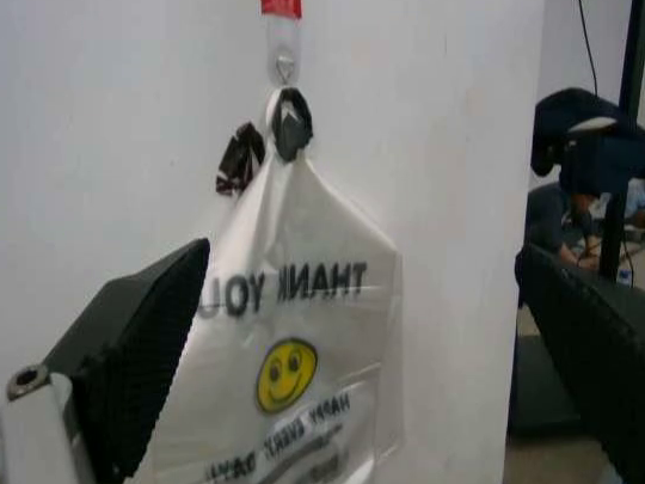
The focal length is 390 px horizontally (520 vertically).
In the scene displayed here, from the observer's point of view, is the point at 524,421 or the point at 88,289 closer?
the point at 88,289

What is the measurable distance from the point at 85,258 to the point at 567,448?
112.8 centimetres

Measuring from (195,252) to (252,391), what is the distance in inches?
13.29

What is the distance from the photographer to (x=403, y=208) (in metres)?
0.580

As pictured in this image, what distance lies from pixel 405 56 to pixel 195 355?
408 millimetres

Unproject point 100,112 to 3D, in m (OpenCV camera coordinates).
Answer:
(-0.212, -0.093, 0.377)

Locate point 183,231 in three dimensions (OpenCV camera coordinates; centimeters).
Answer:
(-15.0, -0.9, 42.6)

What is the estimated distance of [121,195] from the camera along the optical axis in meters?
0.393

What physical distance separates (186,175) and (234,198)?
55 mm

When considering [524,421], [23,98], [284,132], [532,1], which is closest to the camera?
[23,98]

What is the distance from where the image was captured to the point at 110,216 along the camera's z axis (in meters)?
0.390

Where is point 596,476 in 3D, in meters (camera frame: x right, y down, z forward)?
(0.659, 0.421, 0.904)

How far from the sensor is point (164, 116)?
1.332ft

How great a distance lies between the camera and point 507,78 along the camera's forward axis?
2.195 ft

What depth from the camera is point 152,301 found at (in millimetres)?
93

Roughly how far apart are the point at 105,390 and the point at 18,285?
1.202ft

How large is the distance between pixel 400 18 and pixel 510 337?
507mm

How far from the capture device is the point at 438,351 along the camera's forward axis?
654 millimetres

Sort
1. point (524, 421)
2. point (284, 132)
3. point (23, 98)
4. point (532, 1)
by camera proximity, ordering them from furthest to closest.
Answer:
point (524, 421), point (532, 1), point (284, 132), point (23, 98)

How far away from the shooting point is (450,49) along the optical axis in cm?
59.6

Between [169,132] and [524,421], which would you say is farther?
[524,421]

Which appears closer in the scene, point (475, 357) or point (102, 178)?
point (102, 178)

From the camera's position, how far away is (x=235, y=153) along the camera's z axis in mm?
447
